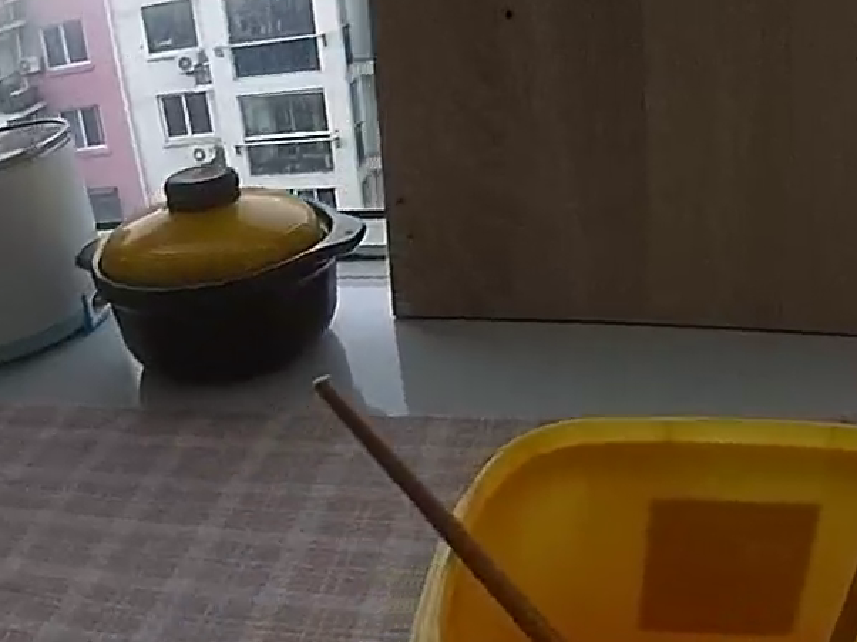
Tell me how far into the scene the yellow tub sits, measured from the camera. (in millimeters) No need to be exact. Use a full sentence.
The yellow tub appears at a camera distance of 230mm.
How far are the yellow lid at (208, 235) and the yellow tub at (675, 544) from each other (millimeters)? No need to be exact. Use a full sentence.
The direct distance between the yellow lid at (208, 235) and the yellow tub at (675, 544) works out to 376mm.
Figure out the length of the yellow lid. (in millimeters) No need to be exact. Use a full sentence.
The true length of the yellow lid, not its pixel size, is 135mm.
